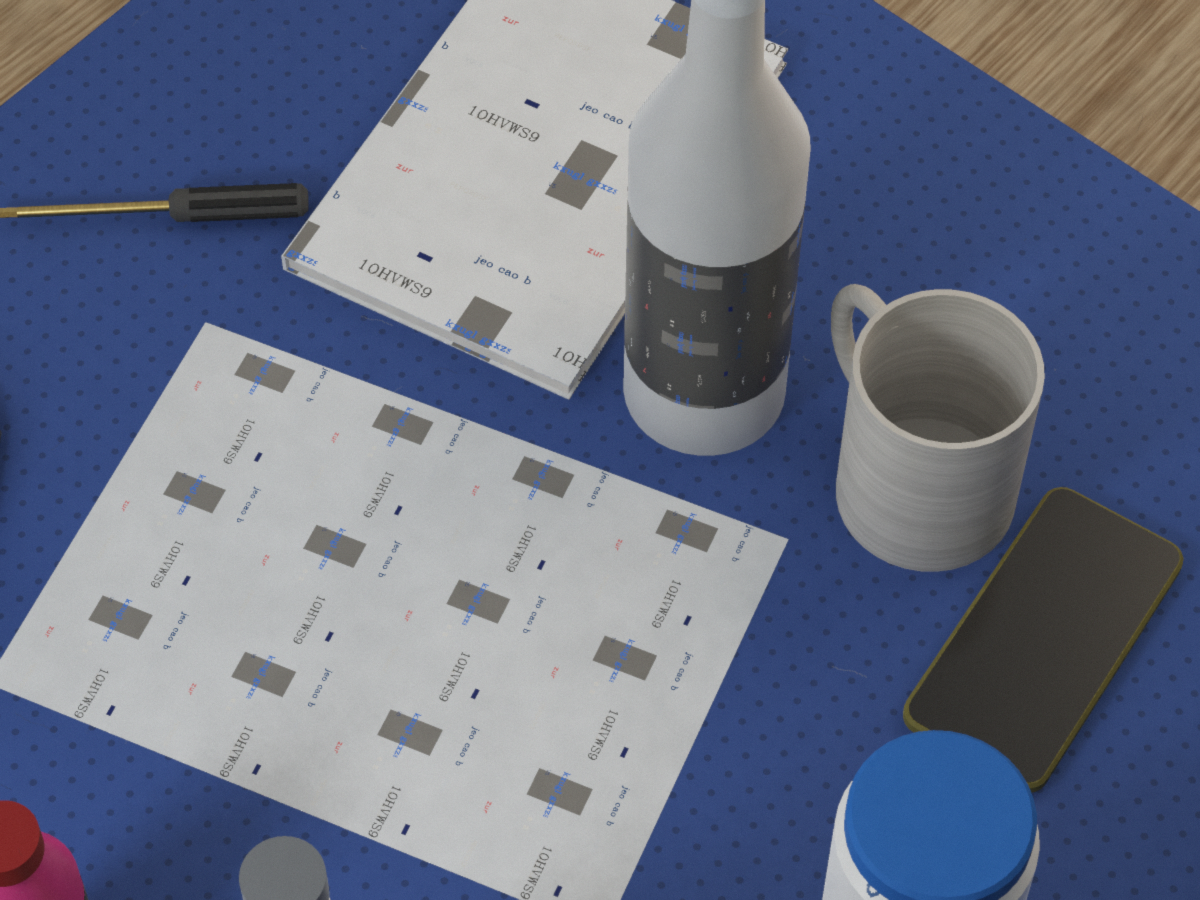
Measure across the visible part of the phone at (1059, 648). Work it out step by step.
True size ~ 7.0 cm
Edges: (977, 596), (1110, 680)
Size in the image = sqrt((1110 - 977)**2 + (680 - 596)**2) = 157 px
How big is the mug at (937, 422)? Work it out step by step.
True size ~ 13.1 cm
Edges: (937, 289), (937, 571)
Size in the image = 571 - 289 = 282 px
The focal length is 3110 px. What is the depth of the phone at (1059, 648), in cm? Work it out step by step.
Depth = focal length * true size / size in the image = 3110 * 7.0 / 157 = 138.7 cm
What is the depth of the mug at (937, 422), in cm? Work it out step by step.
Depth = focal length * true size / size in the image = 3110 * 13.1 / 282 = 144.5 cm
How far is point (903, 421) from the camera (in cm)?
144.2
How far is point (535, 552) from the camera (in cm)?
140.8
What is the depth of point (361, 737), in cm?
135.8
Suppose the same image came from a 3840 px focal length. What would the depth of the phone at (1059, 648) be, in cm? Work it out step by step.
Depth = focal length * true size / size in the image = 3840 * 7.0 / 157 = 171.2 cm
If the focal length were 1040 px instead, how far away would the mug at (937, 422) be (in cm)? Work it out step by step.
Depth = focal length * true size / size in the image = 1040 * 13.1 / 282 = 48.3 cm
